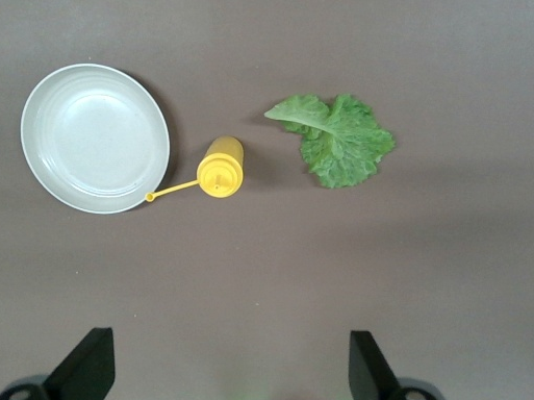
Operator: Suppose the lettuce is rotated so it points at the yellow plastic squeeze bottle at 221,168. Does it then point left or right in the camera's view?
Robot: Left.
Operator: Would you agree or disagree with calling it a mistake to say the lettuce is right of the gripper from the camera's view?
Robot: Disagree.
